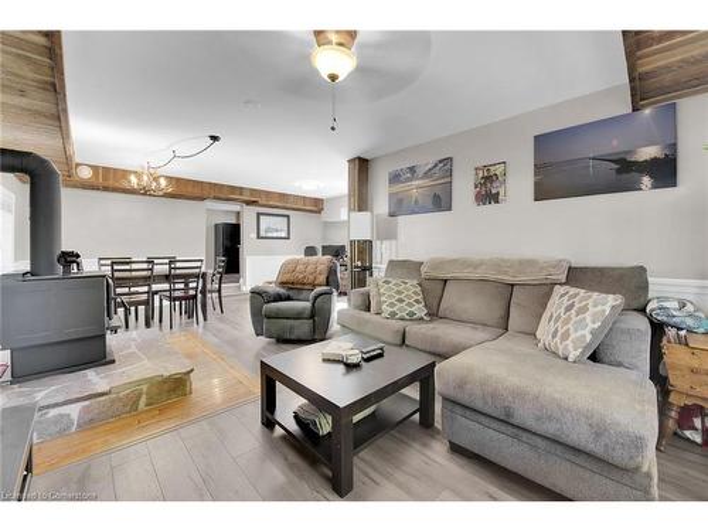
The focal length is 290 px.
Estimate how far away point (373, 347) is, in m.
1.823
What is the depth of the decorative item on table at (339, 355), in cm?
170.3
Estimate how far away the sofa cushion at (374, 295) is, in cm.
294.1
